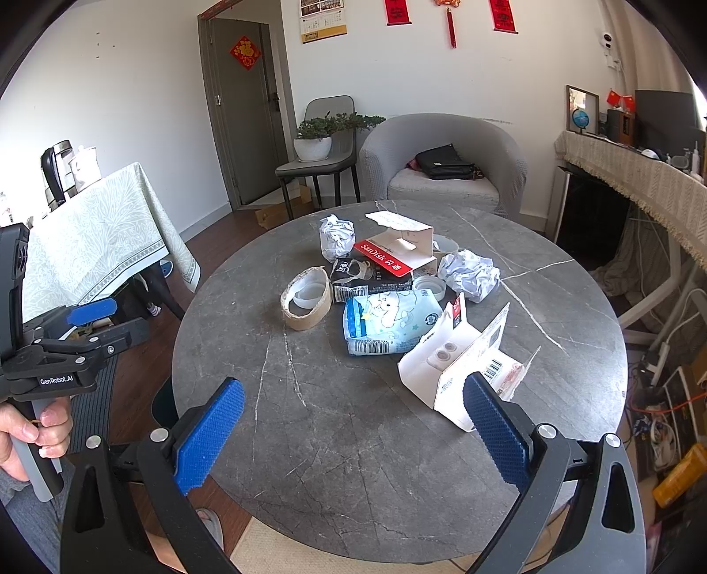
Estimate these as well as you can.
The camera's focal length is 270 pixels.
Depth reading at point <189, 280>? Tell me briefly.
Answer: Approximately 2 ft.
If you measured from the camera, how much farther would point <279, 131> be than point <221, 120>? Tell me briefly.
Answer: 2 ft, approximately.
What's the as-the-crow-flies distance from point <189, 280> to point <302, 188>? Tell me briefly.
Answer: 5 ft or so.
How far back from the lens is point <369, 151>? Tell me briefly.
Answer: It's 3 ft away.
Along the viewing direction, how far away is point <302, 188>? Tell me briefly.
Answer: The depth is 6 ft.
